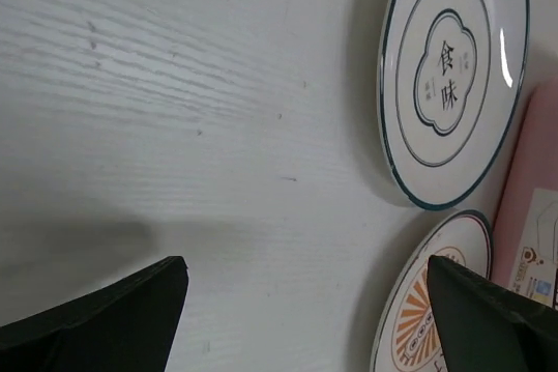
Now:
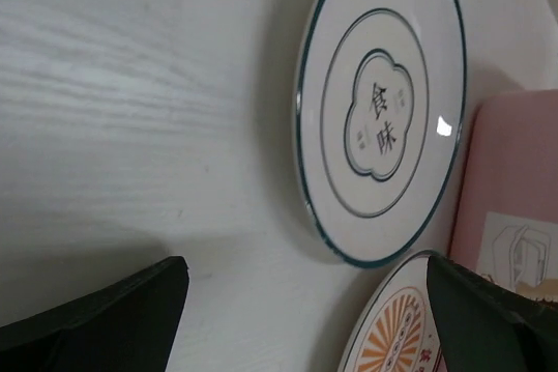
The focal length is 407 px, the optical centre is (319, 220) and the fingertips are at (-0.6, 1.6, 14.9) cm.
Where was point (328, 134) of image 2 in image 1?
[401, 79]
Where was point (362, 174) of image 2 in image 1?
[427, 124]
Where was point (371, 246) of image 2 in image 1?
[429, 192]
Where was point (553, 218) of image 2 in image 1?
out of view
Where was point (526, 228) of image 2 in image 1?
out of view
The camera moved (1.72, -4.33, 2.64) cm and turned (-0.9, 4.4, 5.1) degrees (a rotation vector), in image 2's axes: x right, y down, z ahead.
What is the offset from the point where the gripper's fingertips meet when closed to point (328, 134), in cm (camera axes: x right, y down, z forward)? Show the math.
Match in image 1: (401, 79)
Lens distortion: small
Without the rotation = (401, 79) rotated by (0.9, -4.4, -5.1) degrees = (356, 68)
Parallax in y = 68 - 134 = -66 px
Pixels from centre = 68 - 220 = -152 px
Depth = (focal length · move down - pixels from centre · move ahead) / parallax = (407 · (-4.33) - (-152) · 2.64) / (-66) = (-1762.31 - (-401.28)) / (-66) = -1361.03 / (-66) = 20.6 cm
Right of the camera = (x - centre x) · depth / focal length = (328 - 319) · 20.6 / 407 = 0.5 cm
Down from the camera = (y - centre y) · depth / focal length = (134 - 220) · 20.6 / 407 = -4.4 cm
Offset = (right, down, depth) - fingertips = (0.5, -4.4, 20.6) - (-0.6, 1.6, 14.9) = (1.1, -6.0, 5.7) cm
Would the fingertips close on that exact spot? no
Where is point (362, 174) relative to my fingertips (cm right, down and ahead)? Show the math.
Match in image 1: (427, 124)
Lens distortion: small
Without the rotation = (427, 124) rotated by (0.9, -4.4, -5.1) degrees = (385, 111)
Parallax in y = 111 - 174 = -63 px
Pixels from centre = 111 - 220 = -109 px
Depth = (focal length · move down - pixels from centre · move ahead) / parallax = (407 · (-4.33) - (-109) · 2.64) / (-63) = (-1762.31 - (-287.76)) / (-63) = -1474.55 / (-63) = 23.4 cm
Right of the camera = (x - centre x) · depth / focal length = (362 - 319) · 23.4 / 407 = 2.5 cm
Down from the camera = (y - centre y) · depth / focal length = (174 - 220) · 23.4 / 407 = -2.6 cm
Offset = (right, down, depth) - fingertips = (2.5, -2.6, 23.4) - (-0.6, 1.6, 14.9) = (3.1, -4.2, 8.5) cm
Would the fingertips close on that exact spot? no
